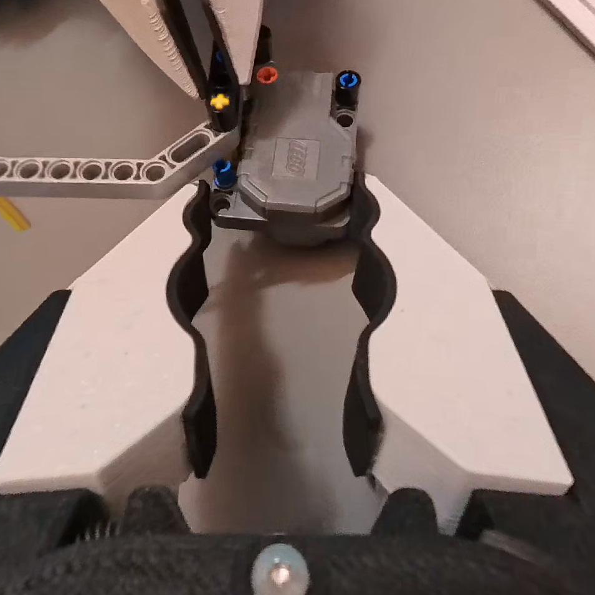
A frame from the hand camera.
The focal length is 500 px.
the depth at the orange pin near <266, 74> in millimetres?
136 millimeters
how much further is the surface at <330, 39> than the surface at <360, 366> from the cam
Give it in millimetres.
93 millimeters
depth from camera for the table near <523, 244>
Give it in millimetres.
131 millimeters
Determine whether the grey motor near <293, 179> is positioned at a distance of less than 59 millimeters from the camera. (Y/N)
N
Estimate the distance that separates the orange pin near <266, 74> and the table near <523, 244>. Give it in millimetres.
84 millimeters
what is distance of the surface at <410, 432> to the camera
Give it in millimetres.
71 millimeters
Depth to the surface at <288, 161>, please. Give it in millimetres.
130 millimeters
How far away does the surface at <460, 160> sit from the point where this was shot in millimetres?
143 millimeters
